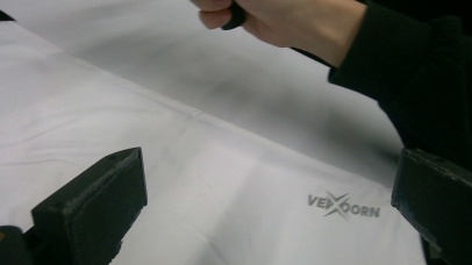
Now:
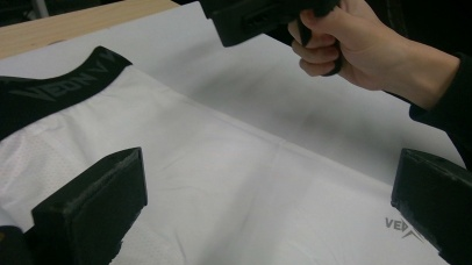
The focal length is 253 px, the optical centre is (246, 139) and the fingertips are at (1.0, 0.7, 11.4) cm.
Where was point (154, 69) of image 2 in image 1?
[37, 24]
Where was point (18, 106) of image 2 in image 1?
out of view
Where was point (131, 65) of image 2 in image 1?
[12, 21]
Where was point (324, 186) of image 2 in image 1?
[240, 161]
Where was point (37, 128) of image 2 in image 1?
out of view
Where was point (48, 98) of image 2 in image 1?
out of view
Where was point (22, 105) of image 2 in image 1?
out of view
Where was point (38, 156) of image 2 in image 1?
out of view
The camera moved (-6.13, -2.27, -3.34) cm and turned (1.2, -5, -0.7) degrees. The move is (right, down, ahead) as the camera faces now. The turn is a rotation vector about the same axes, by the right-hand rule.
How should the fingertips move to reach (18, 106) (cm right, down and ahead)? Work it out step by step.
Match in image 1: out of view, so can't triangulate
Depth by eye ≈ 17.4 cm
Right of the camera ≈ -15.9 cm
Down from the camera ≈ -2.3 cm
From the fingertips = (right, down, depth) - fingertips = (-15.9, -2.3, 17.4) - (1.0, 0.7, 11.4) = (-16.9, -3.0, 6.0) cm
Between the fingers? no
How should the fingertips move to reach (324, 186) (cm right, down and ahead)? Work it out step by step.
Match in image 1: (240, 161)
Lens distortion: small
With the camera's turn undone = (240, 161) rotated by (-1.2, 5, 0.7) degrees = (262, 166)
Disparity in x = 262 - 324 = -62 px
Pixels from centre = 262 - 246 = 16 px
Depth = (focal length × move right - pixels from centre × move ahead) / disparity = (253 × (-6.13) - 16 × (-3.34)) / (-62) = (-1550.89 - (-53.44)) / (-62) = -1497.45 / (-62) = 24.2 cm
Right of the camera = (x - centre x) × depth / focal length = (324 - 246) × 24.2 / 253 = 7.5 cm
Down from the camera = (y - centre y) × depth / focal length = (186 - 139) × 24.2 / 253 = 4.5 cm
From the fingertips = (right, down, depth) - fingertips = (7.5, 4.5, 24.2) - (1.0, 0.7, 11.4) = (6.5, 3.8, 12.8) cm
Between the fingers? no
